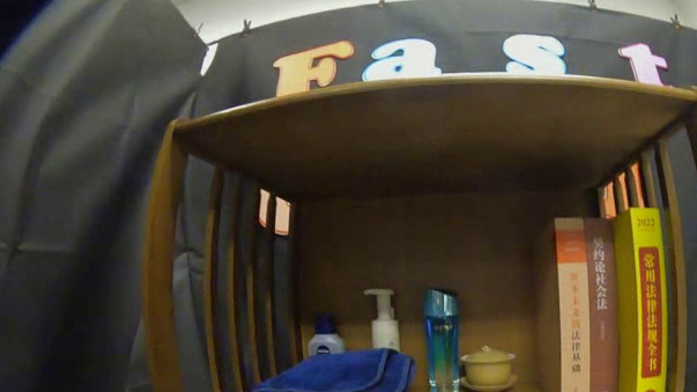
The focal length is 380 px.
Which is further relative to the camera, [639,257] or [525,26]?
[525,26]

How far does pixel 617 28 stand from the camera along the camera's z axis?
3.794 ft

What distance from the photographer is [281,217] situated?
73.9 cm

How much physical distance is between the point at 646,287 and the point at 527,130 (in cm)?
26.8

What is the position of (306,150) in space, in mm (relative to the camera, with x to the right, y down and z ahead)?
(-60, -73, 529)

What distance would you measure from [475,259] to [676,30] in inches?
65.53

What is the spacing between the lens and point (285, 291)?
699 mm

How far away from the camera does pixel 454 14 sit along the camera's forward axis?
133.2 cm

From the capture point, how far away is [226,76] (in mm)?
1480

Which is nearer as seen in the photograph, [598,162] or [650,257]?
[650,257]

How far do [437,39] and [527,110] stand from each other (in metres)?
1.045

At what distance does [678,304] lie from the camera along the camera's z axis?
287mm

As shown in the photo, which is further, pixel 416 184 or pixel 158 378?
pixel 416 184

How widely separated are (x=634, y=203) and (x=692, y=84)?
3.723 feet

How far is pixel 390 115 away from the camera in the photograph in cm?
42.7

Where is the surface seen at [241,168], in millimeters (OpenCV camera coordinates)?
(-170, -56, 581)

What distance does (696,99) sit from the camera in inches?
10.73
